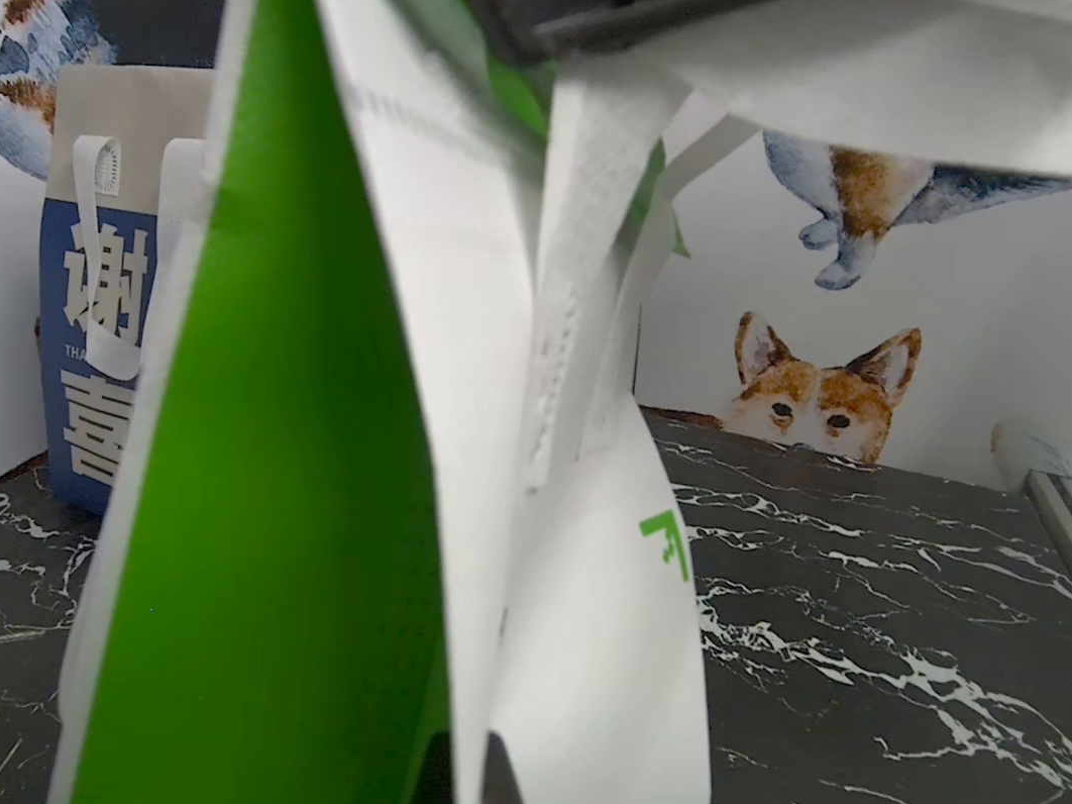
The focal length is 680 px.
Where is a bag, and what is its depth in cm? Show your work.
Location: (129, 110)
Opposite edges: (57, 495), (137, 67)
Span in the image = √((137 − 57)² + (495 − 67)²) = 435 px
True span ≈ 25.6 cm
Distance from the camera = focal length × true span / span in the image = 680 × 25.6 / 435 = 40.0 cm
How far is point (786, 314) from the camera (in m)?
0.62
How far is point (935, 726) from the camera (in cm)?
32.7
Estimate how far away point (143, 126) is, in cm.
36.8
